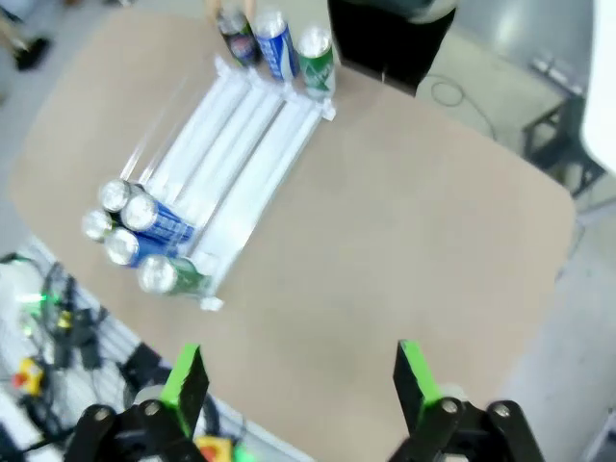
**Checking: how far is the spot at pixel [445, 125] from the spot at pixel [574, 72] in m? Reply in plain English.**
Estimated: 1.720 metres.

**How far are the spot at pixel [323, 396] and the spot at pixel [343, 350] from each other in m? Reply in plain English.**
Roughly 0.078 metres.

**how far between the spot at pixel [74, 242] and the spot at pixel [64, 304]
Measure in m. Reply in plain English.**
0.242 metres or so.

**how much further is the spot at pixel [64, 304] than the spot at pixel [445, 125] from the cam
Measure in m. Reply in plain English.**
0.179 metres, approximately.

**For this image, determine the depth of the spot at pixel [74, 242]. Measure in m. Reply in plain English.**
0.599 metres.

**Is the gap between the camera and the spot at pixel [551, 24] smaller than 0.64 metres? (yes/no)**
no

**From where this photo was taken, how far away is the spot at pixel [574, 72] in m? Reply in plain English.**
Roughly 1.412 metres.

